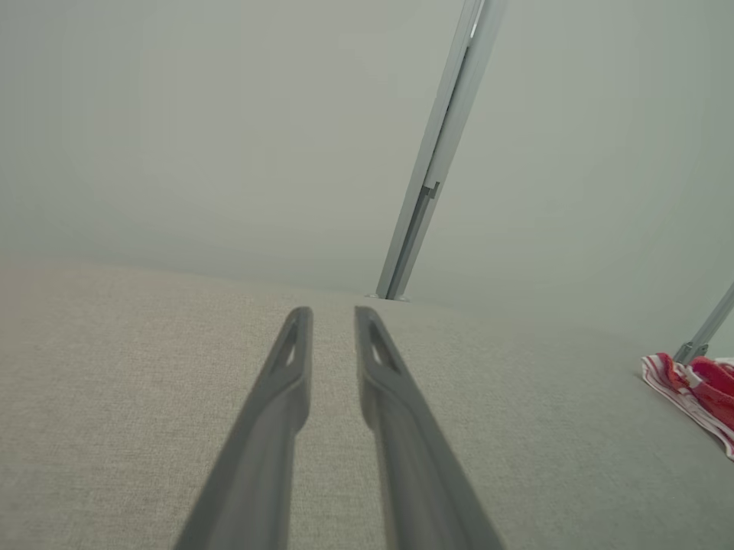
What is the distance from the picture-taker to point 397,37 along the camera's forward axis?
0.662m

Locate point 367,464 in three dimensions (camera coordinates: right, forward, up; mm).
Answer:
(0, 250, -129)

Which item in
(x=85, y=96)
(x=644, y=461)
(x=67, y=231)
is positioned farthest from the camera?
(x=67, y=231)

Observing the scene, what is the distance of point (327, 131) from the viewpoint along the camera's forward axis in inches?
27.32

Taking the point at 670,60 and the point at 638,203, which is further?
the point at 638,203

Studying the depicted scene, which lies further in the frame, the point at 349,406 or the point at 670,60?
the point at 670,60

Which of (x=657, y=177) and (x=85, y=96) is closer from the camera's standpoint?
(x=85, y=96)

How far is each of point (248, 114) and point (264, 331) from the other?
44.9 cm

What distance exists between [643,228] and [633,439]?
2.514 ft

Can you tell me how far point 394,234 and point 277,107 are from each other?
34.1cm

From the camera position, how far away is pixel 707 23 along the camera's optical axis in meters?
0.758

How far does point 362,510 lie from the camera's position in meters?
0.220

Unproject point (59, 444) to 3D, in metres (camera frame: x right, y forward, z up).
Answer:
(-0.182, 0.201, -0.101)

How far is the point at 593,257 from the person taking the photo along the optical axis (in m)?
0.956

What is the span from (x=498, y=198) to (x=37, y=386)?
0.827 m

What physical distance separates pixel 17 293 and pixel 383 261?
2.085 feet

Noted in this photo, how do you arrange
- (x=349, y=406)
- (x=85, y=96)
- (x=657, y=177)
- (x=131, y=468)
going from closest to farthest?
(x=131, y=468), (x=349, y=406), (x=85, y=96), (x=657, y=177)

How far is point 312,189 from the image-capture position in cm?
73.0

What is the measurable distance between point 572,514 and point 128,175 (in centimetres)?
75.4

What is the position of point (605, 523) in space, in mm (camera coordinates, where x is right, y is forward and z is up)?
(170, 264, -177)

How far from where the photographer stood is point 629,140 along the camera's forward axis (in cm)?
84.0

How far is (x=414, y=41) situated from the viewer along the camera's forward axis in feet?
2.204

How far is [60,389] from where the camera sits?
235 millimetres
